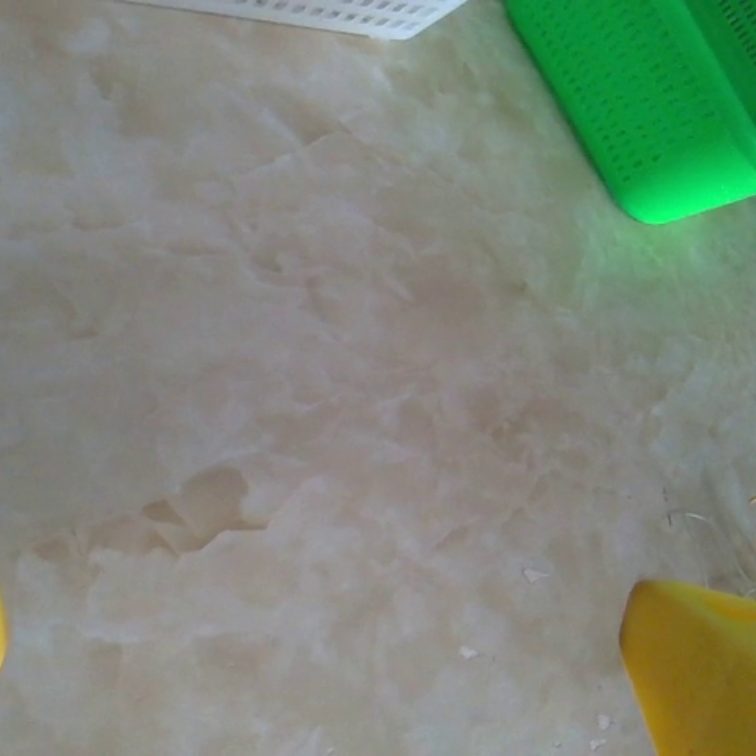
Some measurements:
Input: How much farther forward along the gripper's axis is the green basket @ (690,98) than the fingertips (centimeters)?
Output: 30.1
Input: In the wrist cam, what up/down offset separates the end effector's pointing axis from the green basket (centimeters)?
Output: up by 6.5
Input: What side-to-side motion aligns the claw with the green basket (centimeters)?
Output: right by 20.6
